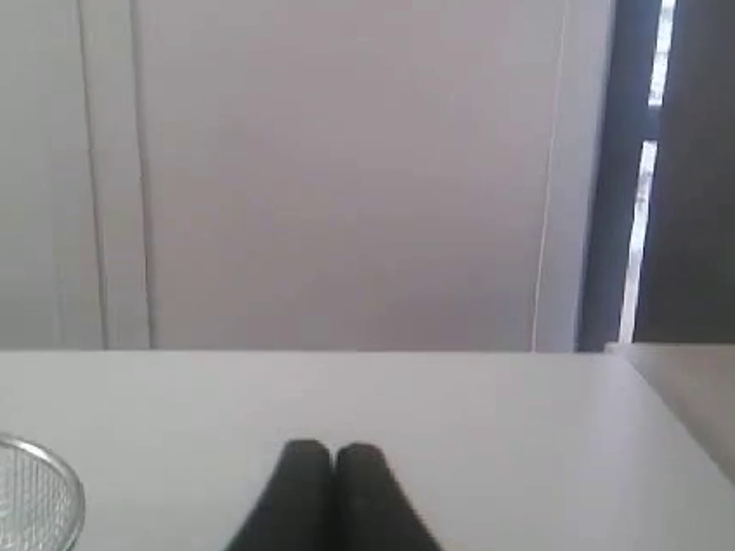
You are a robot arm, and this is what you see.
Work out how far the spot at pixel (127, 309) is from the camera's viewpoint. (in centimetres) The spot at pixel (127, 309) sits about 111.0 cm away.
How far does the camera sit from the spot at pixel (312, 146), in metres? Around 1.064 m.
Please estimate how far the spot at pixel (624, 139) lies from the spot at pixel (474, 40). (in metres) Estimated: 0.225 m.
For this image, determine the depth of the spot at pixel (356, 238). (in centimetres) The spot at pixel (356, 238) sits about 110.0 cm away.
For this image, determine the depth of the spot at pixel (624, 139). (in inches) Around 42.4 in.
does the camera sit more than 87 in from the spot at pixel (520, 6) No
